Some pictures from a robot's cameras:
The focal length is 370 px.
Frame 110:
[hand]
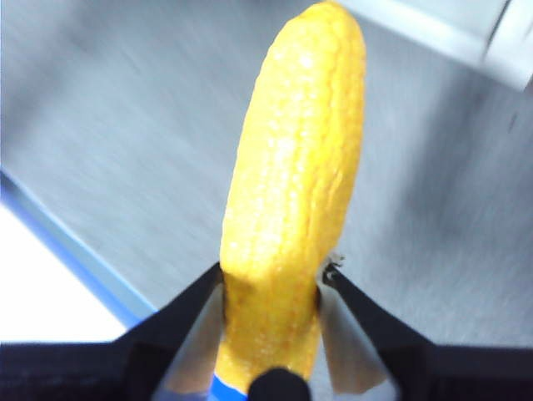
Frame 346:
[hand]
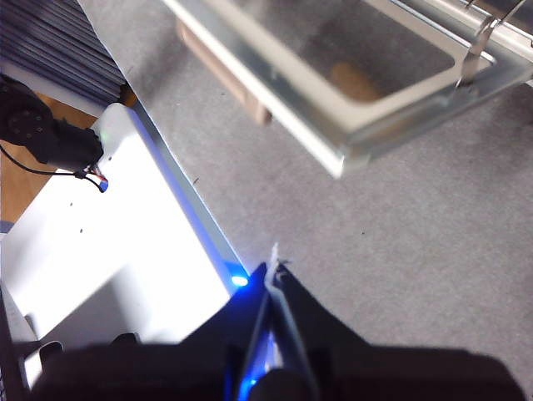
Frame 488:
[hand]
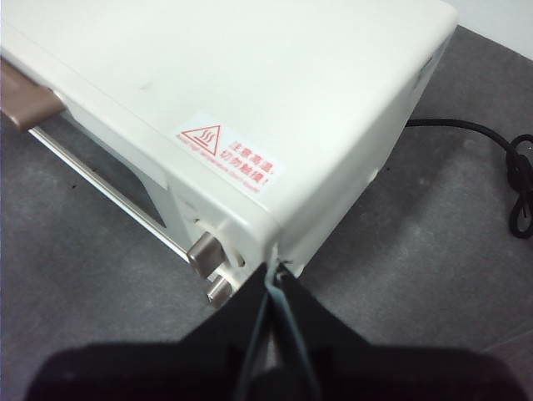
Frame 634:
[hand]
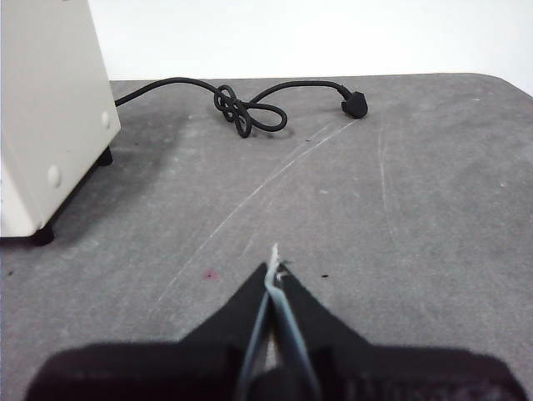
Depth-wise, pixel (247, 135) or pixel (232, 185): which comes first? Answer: Pixel (232, 185) is closest.
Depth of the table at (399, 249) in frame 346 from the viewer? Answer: Somewhere near 29.9 centimeters.
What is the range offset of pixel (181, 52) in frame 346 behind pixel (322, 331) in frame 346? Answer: Depth difference is 39.2 centimeters.
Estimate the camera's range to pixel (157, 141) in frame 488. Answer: Looks like 18.0 centimeters.
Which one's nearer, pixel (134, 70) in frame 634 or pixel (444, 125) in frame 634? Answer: Pixel (444, 125) in frame 634.
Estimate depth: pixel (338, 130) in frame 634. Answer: 51.0 centimeters or so.
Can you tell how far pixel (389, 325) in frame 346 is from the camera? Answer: I'd say 29.3 centimeters.
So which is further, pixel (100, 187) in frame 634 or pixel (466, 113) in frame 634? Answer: I'd go with pixel (466, 113) in frame 634.
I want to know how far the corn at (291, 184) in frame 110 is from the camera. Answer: Roughly 10.4 centimeters from the viewpoint.
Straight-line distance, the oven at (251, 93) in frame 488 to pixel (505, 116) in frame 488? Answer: approx 40.8 centimeters
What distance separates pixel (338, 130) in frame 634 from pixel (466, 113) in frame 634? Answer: Somewhere around 19.6 centimeters.
